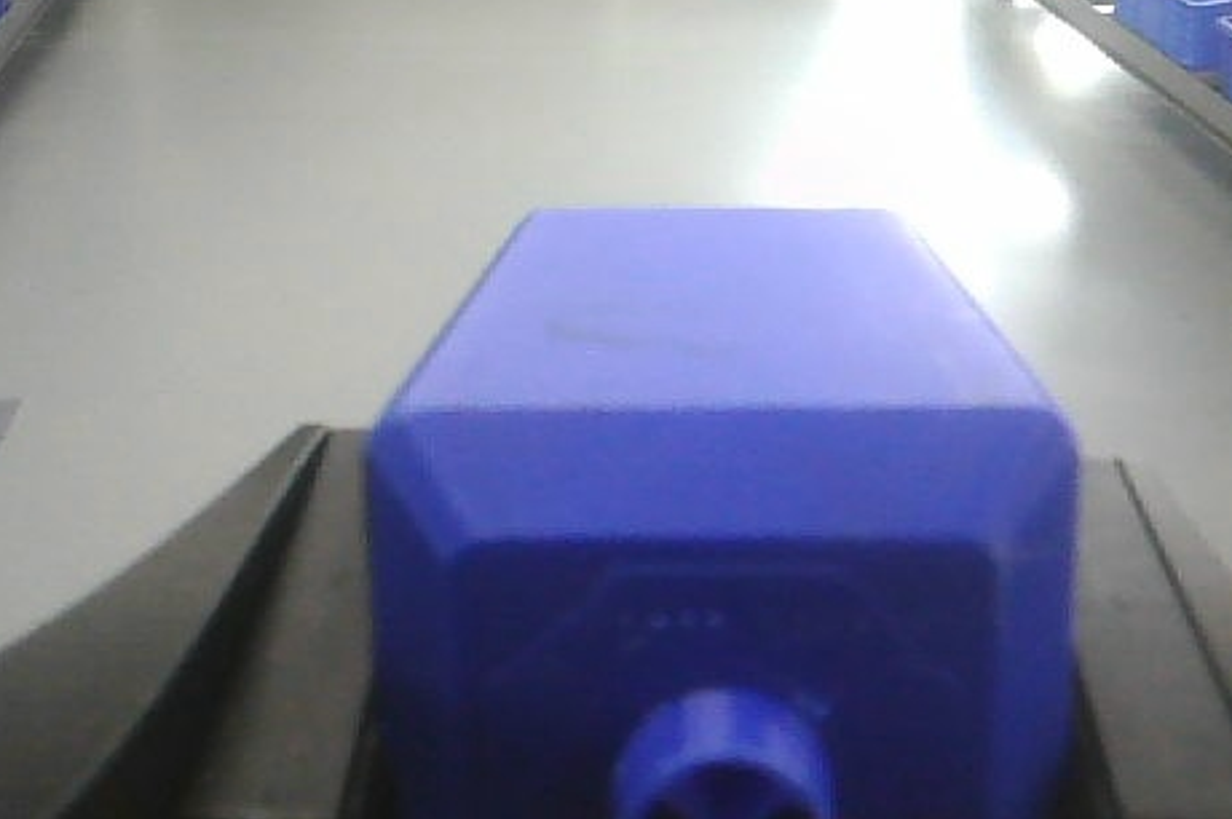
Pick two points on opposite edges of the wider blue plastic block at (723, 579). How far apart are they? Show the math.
True span ≈ 4.2 cm
Edges: (376, 579), (1069, 579)
Span in the image = 1069 - 376 = 693 px
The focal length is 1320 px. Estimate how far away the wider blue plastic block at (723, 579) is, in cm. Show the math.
Distance = focal length * true span / span in the image = 1320 * 4.2 / 693 = 8.0 cm
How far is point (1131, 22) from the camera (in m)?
2.874
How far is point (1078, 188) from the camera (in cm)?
258.6
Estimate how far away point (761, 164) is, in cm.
261.6
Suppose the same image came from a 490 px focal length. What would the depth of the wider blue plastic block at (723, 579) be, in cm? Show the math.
Distance = focal length * true span / span in the image = 490 * 4.2 / 693 = 3.0 cm
